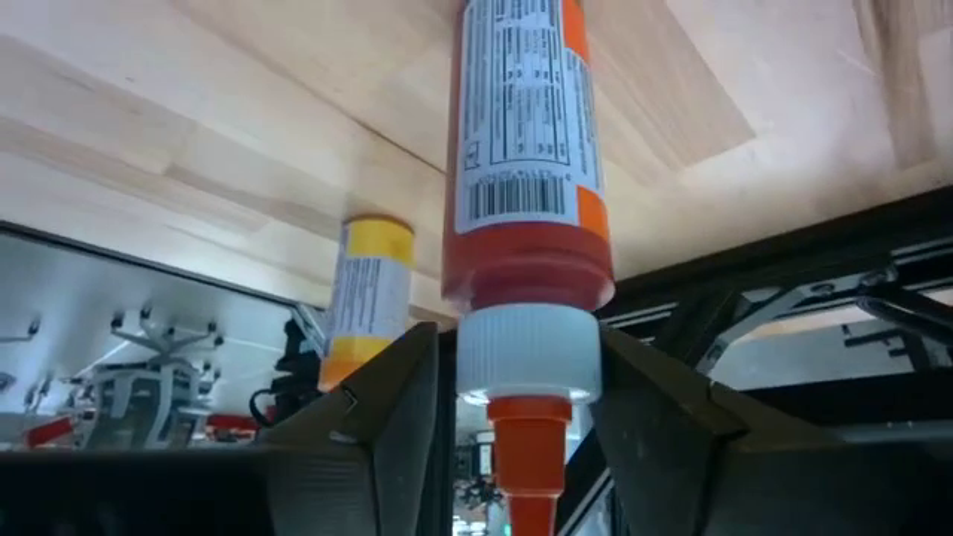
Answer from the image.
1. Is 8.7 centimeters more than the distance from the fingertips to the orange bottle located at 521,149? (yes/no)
Yes
